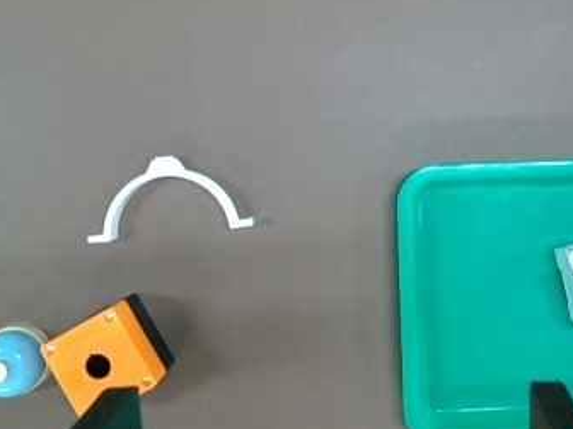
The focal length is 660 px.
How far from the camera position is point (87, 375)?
1.966 feet

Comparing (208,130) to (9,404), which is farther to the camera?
(9,404)

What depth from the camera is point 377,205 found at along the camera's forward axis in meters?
0.625

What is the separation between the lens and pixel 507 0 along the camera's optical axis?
59.2cm

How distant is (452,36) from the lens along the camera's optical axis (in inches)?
23.66

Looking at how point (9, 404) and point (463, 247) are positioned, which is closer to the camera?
point (463, 247)

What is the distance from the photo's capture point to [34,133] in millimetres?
653

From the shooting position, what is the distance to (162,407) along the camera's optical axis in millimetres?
666

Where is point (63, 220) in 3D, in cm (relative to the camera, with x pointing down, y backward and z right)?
(0.4, -65.8, -20.7)

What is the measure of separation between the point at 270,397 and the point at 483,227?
0.260 metres

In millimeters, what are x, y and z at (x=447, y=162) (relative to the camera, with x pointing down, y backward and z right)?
(-49, -614, 153)

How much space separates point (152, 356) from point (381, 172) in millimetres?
262

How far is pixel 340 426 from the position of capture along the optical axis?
0.650m

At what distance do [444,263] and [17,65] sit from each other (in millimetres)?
443

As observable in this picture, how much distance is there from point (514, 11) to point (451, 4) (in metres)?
0.061

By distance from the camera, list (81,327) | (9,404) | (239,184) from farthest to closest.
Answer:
(9,404), (239,184), (81,327)

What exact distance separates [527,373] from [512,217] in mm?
153

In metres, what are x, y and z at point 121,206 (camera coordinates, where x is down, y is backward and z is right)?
(-0.009, -0.637, -0.149)

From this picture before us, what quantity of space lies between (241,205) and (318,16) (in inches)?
7.61

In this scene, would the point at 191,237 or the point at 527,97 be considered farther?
the point at 191,237

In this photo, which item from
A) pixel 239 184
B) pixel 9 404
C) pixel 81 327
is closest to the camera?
pixel 81 327

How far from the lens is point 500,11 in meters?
0.593

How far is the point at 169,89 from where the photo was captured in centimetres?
63.5
